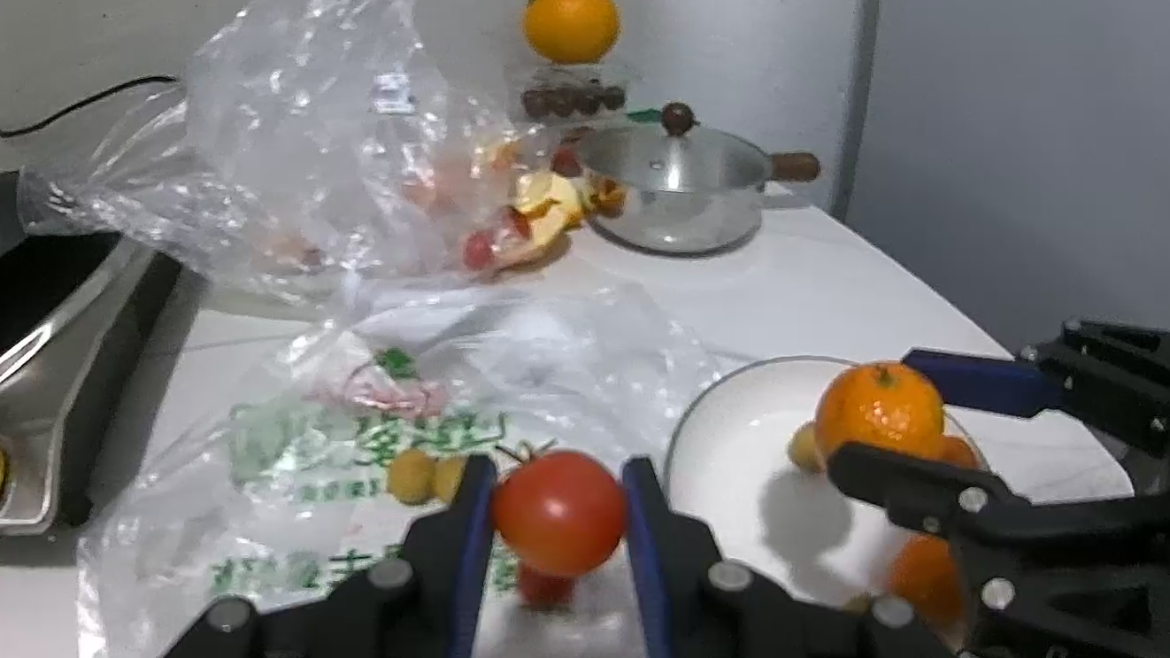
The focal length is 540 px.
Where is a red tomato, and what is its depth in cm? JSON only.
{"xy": [560, 513], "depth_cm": 10.2}
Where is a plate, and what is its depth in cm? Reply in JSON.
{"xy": [728, 404], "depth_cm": 25.8}
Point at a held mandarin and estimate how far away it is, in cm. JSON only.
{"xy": [879, 411], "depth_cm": 13.0}
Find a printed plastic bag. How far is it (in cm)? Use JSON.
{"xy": [348, 439], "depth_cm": 27.6}
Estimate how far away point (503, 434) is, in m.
0.28
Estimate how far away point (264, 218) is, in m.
0.33
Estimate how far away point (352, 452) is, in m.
0.27
